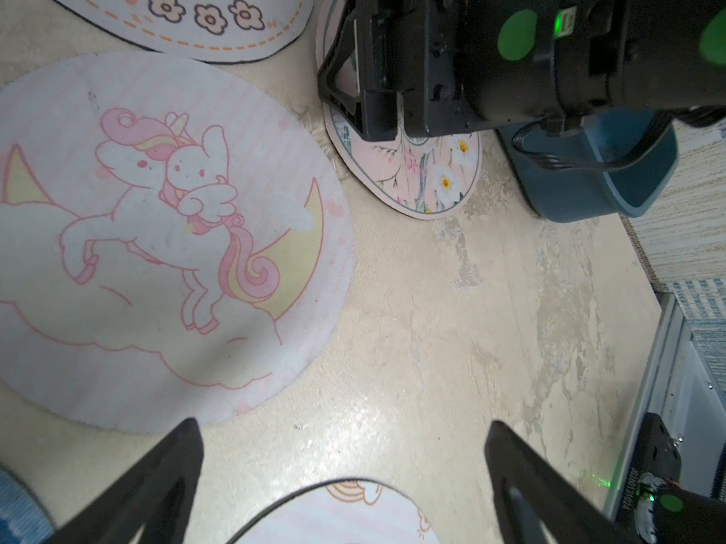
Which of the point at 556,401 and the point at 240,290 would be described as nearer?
the point at 240,290

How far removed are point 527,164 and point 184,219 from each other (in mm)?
289

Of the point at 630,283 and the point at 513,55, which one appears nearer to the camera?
the point at 513,55

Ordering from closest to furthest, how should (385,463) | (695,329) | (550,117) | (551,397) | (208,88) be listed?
(550,117), (208,88), (385,463), (551,397), (695,329)

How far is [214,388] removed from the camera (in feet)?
0.466

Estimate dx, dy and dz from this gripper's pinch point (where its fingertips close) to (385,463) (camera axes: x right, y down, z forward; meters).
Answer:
(0.016, 0.058, 0.087)

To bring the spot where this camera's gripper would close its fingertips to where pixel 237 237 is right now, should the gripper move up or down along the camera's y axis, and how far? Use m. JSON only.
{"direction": "up", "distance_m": 0.065}

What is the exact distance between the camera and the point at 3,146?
115 mm

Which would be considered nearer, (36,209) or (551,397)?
(36,209)

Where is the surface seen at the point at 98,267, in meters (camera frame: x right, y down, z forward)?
(-0.114, -0.002, 0.126)

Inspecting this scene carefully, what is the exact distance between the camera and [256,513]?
5.70 inches

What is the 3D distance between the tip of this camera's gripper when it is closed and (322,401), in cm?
7.8

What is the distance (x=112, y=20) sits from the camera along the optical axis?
0.463ft

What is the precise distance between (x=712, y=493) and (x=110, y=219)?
0.682 m

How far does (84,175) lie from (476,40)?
181mm

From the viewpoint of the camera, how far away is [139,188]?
13.8 centimetres

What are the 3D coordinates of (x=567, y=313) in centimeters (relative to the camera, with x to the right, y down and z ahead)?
(20.3, 3.9, 31.3)

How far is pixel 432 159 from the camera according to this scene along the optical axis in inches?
9.74

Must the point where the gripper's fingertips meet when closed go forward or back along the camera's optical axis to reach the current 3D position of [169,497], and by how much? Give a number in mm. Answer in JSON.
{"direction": "back", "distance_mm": 18}

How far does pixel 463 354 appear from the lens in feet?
0.755

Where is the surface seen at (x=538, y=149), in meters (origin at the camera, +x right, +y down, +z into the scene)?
(0.155, -0.102, 0.272)

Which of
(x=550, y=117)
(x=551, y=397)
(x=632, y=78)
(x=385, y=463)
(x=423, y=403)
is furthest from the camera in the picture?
(x=551, y=397)

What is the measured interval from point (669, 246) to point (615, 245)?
0.115 meters

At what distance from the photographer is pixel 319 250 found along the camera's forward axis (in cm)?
18.2

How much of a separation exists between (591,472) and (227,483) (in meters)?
0.319

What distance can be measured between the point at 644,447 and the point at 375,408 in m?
0.332

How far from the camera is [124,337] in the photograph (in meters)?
0.127
